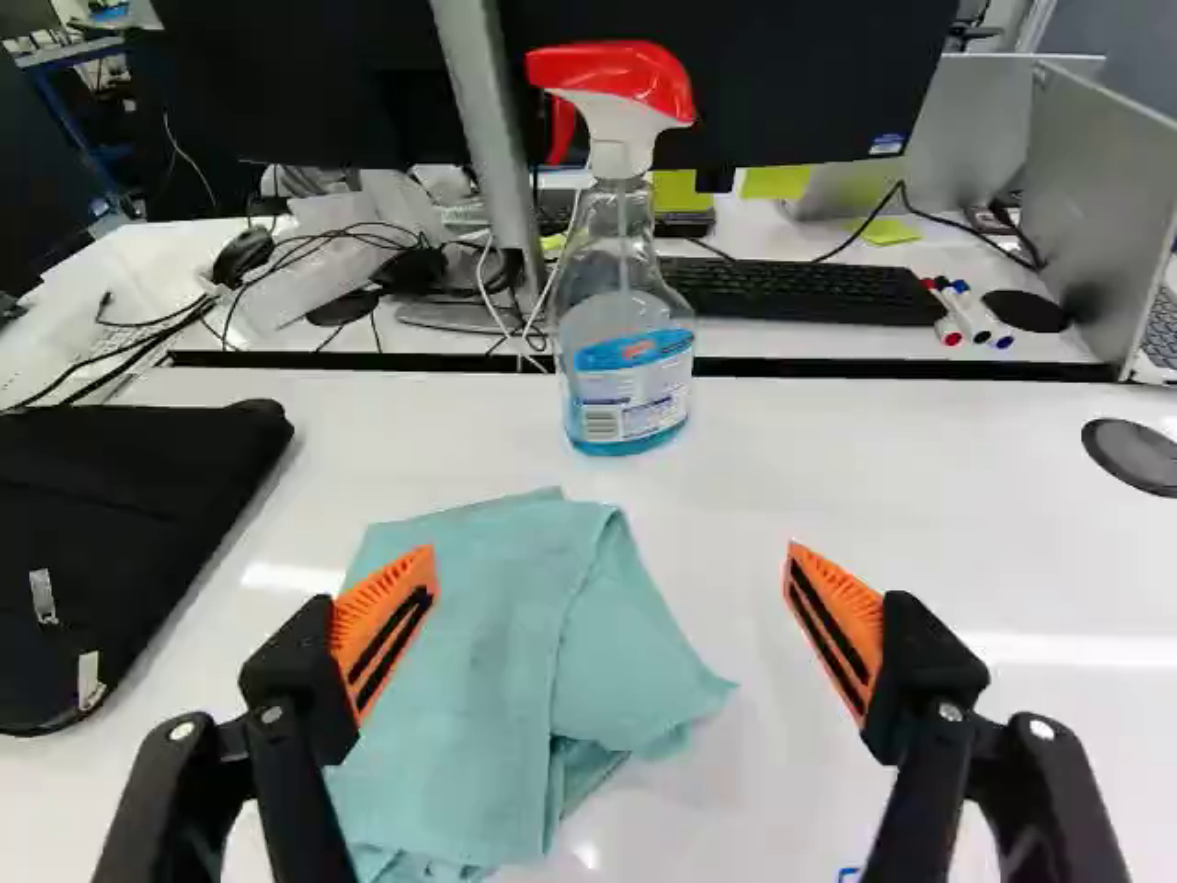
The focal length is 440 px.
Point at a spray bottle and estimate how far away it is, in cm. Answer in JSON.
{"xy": [622, 322], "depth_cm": 29.9}
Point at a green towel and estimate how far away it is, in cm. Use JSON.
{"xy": [548, 666], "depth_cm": 24.6}
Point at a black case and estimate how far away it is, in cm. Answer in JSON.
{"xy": [120, 497], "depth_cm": 31.7}
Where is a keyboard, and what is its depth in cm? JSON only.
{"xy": [732, 289], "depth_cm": 50.2}
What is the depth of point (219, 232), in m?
0.775
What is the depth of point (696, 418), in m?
0.416
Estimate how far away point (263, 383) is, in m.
0.478
